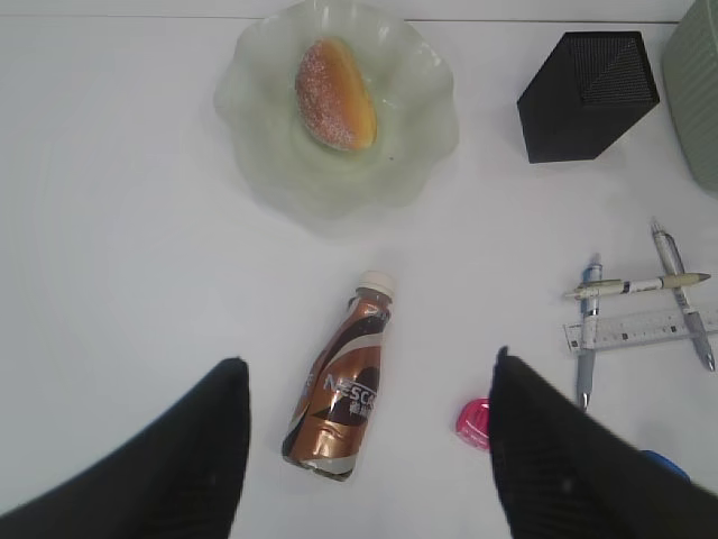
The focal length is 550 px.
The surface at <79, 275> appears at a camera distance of 18.8 in.
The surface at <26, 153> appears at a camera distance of 19.8 in.
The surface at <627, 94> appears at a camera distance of 18.6 in.
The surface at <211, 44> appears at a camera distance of 21.9 in.
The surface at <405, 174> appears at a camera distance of 20.1 in.
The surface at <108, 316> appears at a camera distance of 18.5 in.
